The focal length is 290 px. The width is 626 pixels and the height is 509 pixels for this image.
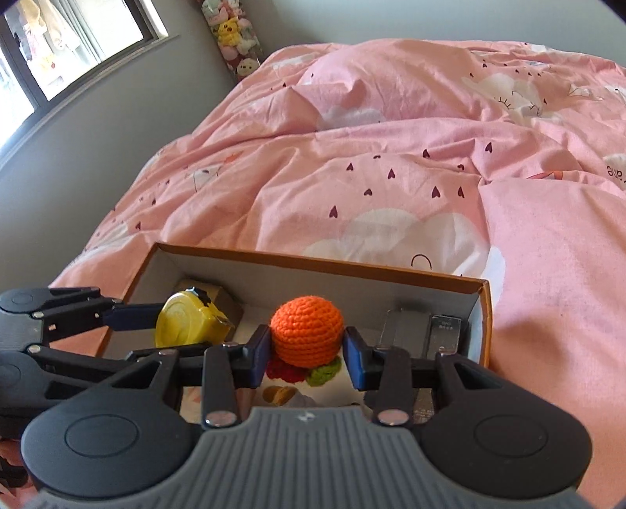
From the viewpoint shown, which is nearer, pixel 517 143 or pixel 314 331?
pixel 314 331

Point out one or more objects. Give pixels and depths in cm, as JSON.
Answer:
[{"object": "dark grey case", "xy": [407, 331], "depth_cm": 19.4}, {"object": "orange crochet ball", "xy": [307, 333], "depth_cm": 13.2}]

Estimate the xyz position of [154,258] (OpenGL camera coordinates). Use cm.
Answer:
(-15.9, 0.5, -27.5)

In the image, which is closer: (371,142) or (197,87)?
(371,142)

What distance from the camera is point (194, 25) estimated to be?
134.3 cm

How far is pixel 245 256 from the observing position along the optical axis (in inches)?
9.08

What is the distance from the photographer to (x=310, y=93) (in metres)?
0.49

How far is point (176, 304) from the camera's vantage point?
18.0 centimetres

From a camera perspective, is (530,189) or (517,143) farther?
(517,143)

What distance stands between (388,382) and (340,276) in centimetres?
13.9

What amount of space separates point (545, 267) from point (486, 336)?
8.9 centimetres

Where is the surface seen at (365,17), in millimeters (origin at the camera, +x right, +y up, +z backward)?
(346, 1488, -1284)

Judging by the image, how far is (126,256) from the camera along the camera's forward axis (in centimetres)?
34.6

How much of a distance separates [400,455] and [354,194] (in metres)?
0.31

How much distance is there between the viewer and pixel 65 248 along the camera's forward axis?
102.7 centimetres

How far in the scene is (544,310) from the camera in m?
0.15

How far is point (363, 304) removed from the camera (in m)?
0.23

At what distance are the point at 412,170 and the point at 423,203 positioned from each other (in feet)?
0.17
